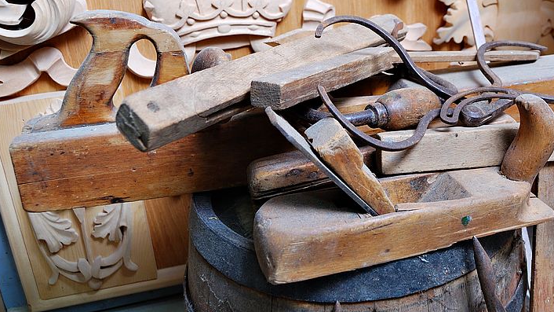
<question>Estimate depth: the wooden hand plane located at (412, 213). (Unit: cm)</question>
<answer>83.2</answer>
